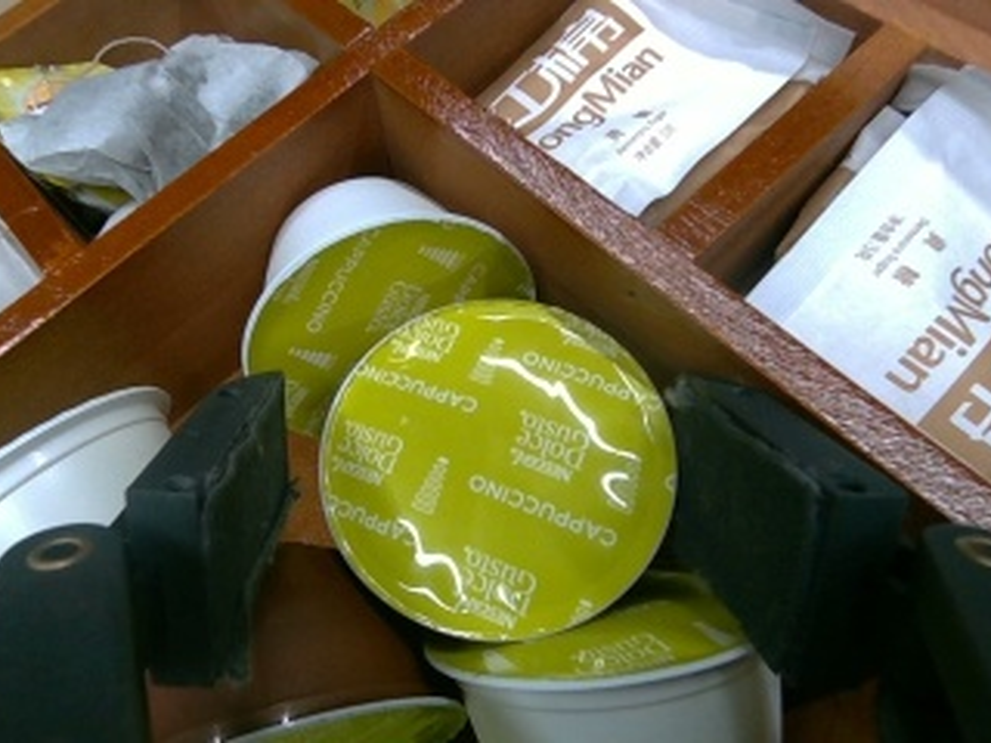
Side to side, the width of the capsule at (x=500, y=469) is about 4.8 cm.
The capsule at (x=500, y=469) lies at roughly 9.8 cm from the camera.
